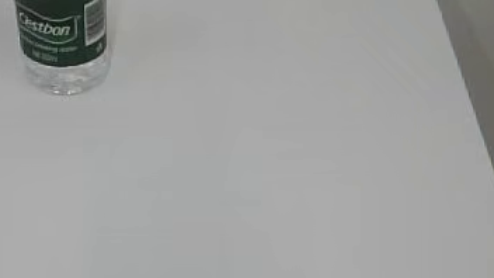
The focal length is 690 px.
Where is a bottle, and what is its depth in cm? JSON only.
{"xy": [56, 7], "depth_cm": 40.1}
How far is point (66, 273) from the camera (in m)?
0.38
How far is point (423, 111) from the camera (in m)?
0.47
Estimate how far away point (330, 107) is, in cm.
47.0
